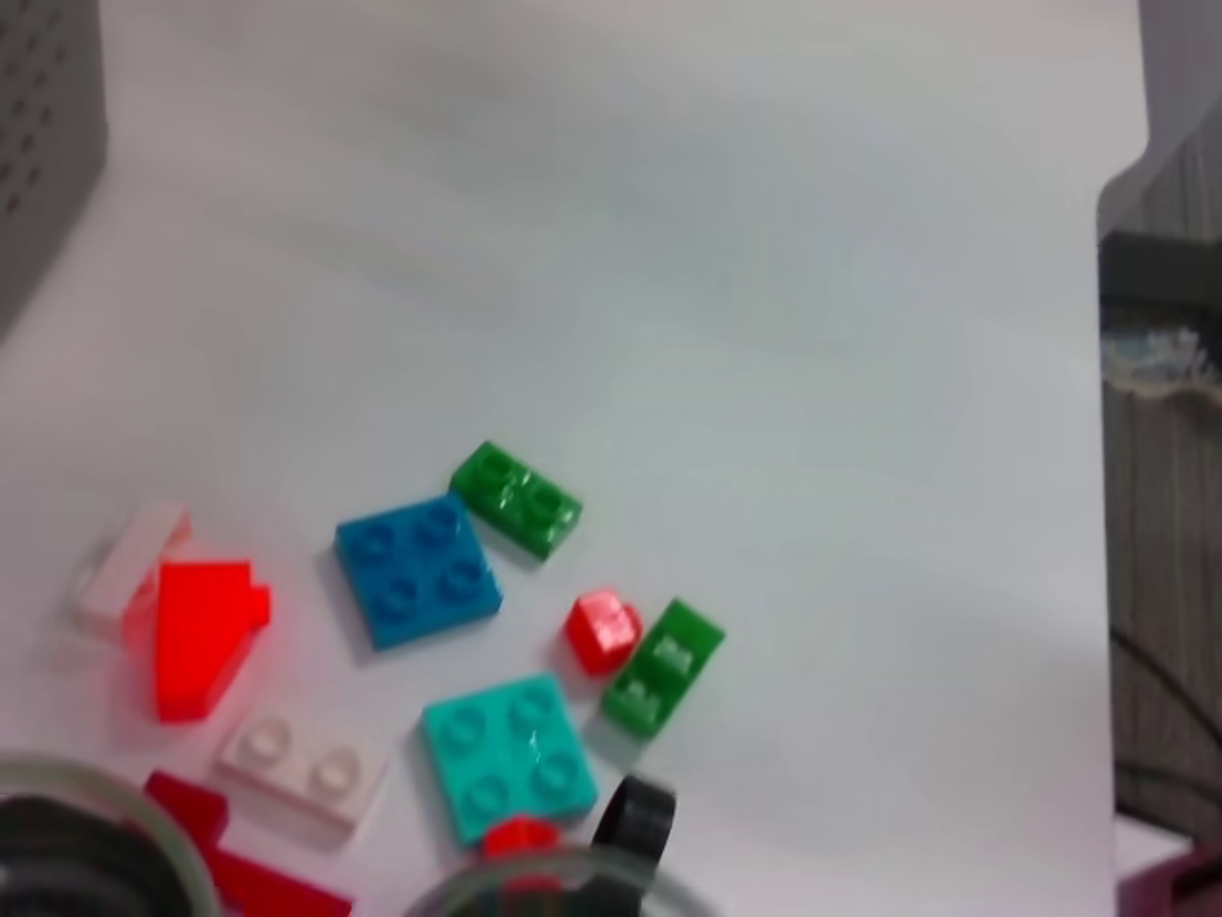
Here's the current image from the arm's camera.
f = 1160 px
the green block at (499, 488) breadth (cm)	1.7
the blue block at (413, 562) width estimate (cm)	3.1
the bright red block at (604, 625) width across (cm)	1.7
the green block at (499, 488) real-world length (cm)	3.2
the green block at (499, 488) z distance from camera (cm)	28.9
